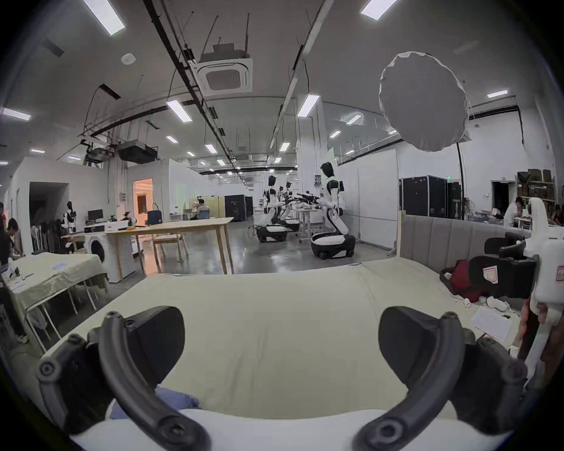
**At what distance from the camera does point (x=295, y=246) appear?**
I'd say 353.2 cm.

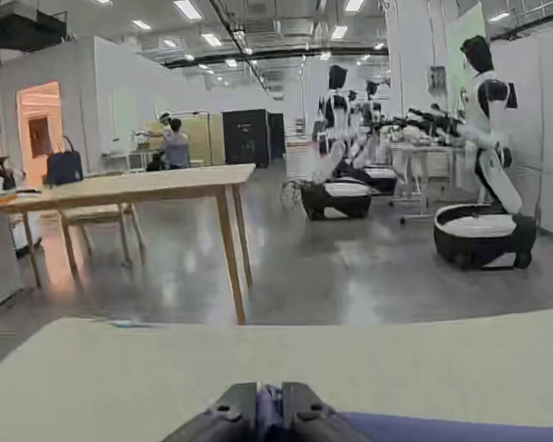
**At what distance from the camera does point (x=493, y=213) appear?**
I'd say 224.4 cm.

